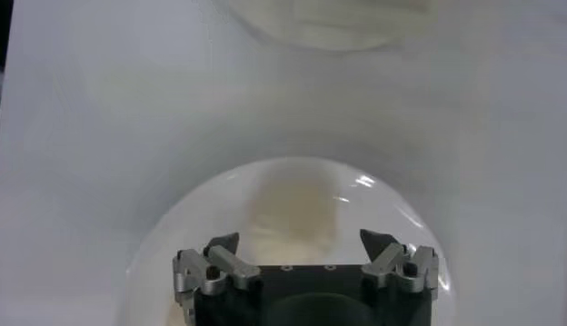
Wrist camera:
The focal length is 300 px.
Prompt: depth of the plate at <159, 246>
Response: 26.1 centimetres

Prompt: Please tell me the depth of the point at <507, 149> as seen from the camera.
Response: 31.8 centimetres

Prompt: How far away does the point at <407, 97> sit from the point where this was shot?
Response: 30.9 centimetres

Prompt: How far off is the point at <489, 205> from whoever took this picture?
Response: 31.3 centimetres

